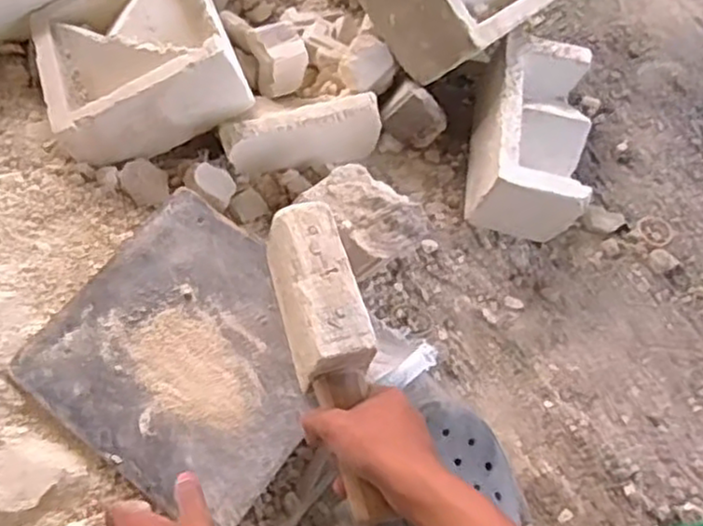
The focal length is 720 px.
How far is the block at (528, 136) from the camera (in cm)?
79.5
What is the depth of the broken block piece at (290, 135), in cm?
78.7
